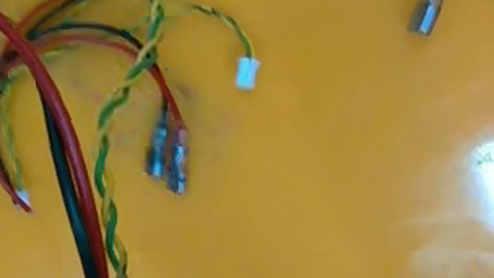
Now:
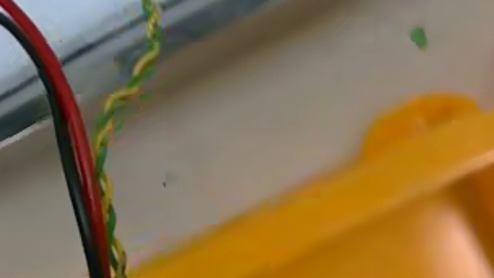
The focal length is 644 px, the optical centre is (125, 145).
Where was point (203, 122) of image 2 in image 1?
out of view
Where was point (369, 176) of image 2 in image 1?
out of view
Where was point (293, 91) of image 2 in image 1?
out of view
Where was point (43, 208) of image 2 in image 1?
out of view
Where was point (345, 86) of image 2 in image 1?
out of view
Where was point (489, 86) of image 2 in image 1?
out of view
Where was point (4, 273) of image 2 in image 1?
out of view
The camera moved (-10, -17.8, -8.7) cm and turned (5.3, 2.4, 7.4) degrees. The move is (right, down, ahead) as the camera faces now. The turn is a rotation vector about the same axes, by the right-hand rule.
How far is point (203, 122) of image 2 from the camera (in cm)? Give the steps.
Match in image 1: out of view, so can't triangulate
Depth: about 25.8 cm
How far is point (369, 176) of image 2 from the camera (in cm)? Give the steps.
Match in image 1: out of view, so can't triangulate
Depth: about 18.6 cm
